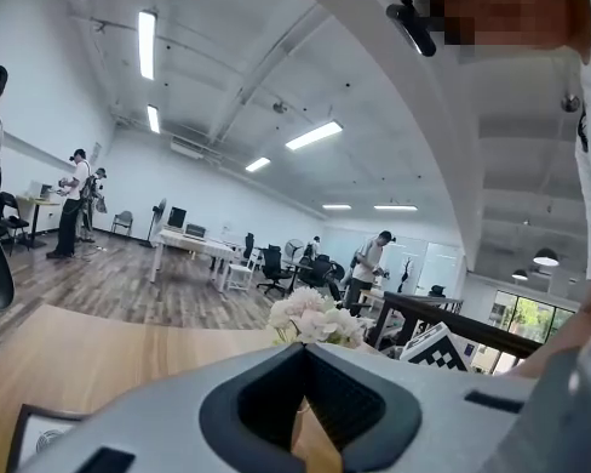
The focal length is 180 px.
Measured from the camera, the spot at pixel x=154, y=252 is 3.75 metres away.
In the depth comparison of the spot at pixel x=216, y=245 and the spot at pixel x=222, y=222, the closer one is the spot at pixel x=216, y=245.
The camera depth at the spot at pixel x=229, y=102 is 3.10 metres.
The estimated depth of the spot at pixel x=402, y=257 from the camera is 4.77 metres.
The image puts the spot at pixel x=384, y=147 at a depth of 3.45 metres.
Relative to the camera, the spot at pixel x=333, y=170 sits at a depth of 5.08 metres.
